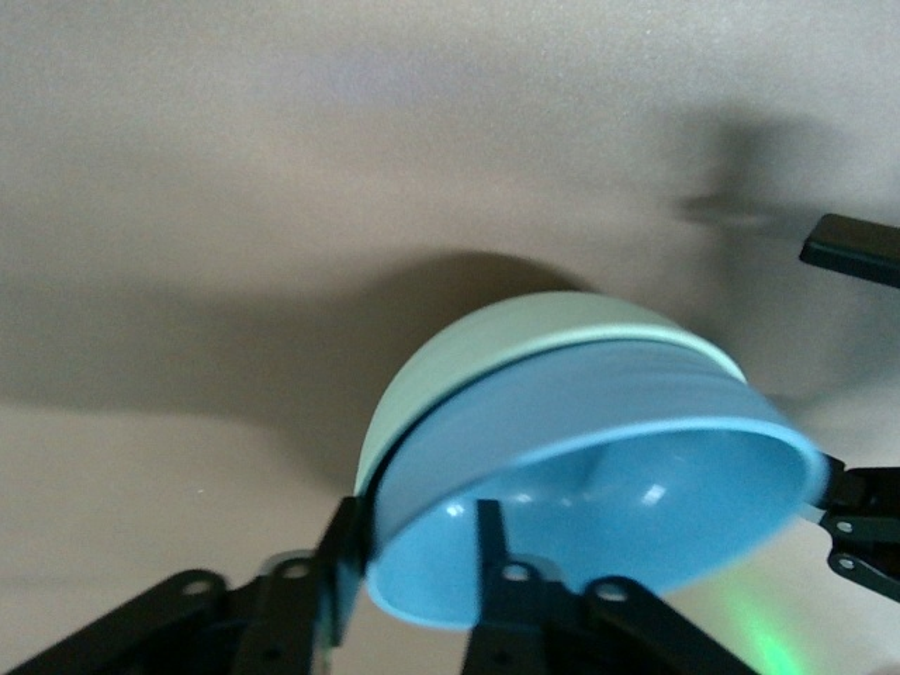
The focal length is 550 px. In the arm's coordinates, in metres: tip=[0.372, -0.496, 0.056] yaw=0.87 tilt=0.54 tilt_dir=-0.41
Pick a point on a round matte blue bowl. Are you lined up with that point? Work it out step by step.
Round matte blue bowl: pixel (629, 457)
Spot straight below the gripper: (399, 411)
Gap right in the picture ≈ 0.080 m
Gap up in the picture ≈ -0.003 m
Picture right, in the arm's axes = (cos(yaw), sin(yaw)) = (cos(0.87), sin(0.87)) = (0.645, 0.764)
Picture up, in the arm's axes = (-sin(yaw), cos(yaw)) = (-0.764, 0.645)
Move = gap right * picture right + gap up * picture up = 0.080 * (0.645, 0.764) + (-0.003) * (-0.764, 0.645) = (0.054, 0.059) m
Target = tip + move = (0.372, -0.496) + (0.054, 0.059) = (0.426, -0.437) m
Length of the move = sqrt(0.054^2 + 0.059^2) = 0.080 m
Lined up (within 0.02 m)? 0.080 >= 0.02, so no
